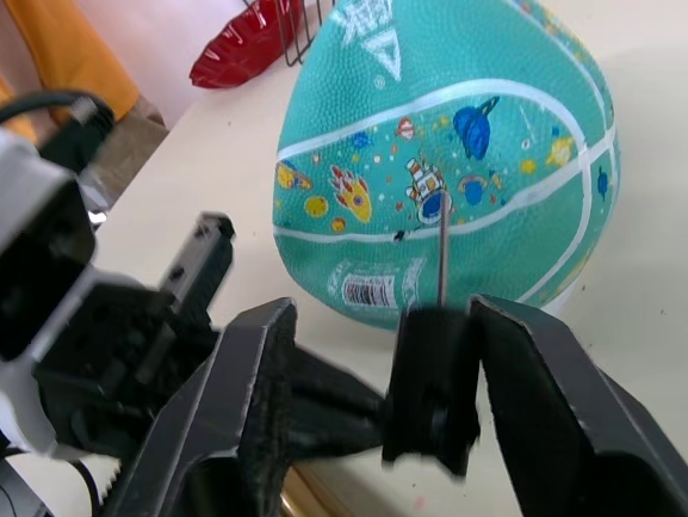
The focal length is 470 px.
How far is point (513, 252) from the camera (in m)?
0.174
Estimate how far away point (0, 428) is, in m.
0.148
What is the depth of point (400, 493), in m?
0.241
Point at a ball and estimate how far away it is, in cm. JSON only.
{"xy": [456, 142], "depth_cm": 18.8}
